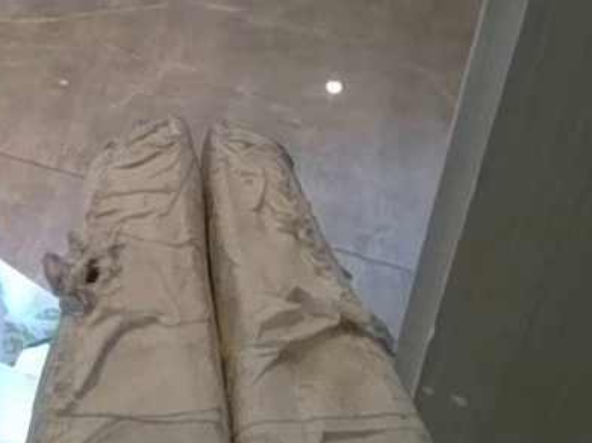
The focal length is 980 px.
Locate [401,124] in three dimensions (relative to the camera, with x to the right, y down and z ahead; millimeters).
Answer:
(129, -125, 1308)

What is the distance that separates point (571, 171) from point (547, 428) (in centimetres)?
15.9

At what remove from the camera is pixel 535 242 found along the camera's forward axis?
1.480 feet

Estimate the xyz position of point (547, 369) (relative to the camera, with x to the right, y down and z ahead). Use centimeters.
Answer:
(11.6, 7.1, 49.6)

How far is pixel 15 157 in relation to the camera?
1.167 meters

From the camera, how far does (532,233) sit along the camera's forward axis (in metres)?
0.448

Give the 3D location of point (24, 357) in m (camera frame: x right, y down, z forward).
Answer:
(-0.193, 0.097, 0.675)

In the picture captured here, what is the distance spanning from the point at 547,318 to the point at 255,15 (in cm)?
106.7

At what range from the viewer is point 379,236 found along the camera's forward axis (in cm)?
114.1

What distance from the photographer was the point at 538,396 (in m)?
0.509

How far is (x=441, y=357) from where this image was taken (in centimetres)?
51.7

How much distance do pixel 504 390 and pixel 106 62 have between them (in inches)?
37.59

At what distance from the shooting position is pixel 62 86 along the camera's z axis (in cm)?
128.6

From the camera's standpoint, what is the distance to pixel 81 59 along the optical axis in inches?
52.78

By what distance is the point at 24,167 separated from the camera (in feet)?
3.786
